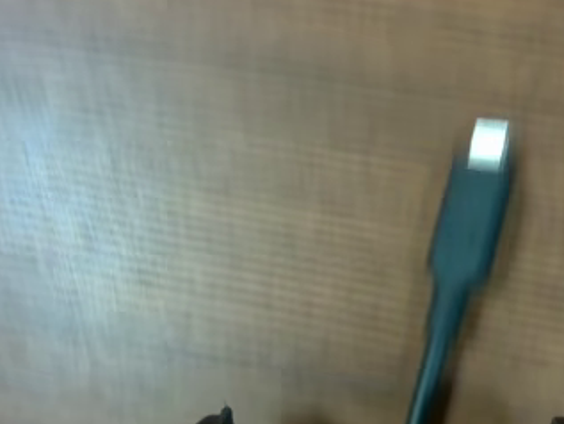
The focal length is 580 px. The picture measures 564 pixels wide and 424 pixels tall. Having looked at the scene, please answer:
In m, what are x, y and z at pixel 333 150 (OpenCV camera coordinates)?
(0.011, -0.013, 0.120)

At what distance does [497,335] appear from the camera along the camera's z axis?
0.104m

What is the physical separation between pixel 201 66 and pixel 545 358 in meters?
0.093

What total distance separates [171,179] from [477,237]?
2.52 inches

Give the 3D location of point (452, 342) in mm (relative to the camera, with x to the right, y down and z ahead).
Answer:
(32, 25, 105)

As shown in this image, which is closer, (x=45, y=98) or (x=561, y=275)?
(x=561, y=275)

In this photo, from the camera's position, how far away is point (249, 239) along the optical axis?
11.9 centimetres

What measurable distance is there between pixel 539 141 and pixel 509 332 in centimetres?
3.9

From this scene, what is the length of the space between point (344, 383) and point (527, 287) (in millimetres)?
40

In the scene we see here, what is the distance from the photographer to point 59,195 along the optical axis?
13.1cm

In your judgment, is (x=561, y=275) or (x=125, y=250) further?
(x=125, y=250)

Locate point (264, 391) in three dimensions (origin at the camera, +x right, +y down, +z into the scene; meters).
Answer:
(-0.003, 0.034, 0.112)

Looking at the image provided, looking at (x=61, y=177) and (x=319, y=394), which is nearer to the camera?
(x=319, y=394)

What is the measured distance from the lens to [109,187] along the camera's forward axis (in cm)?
12.9

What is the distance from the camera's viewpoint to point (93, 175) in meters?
0.131

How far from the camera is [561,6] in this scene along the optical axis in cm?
11.6

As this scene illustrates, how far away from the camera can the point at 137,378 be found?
0.387 ft

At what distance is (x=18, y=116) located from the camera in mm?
138

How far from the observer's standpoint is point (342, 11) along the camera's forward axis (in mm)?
127

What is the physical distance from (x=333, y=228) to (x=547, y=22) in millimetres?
63

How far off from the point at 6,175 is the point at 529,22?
116mm
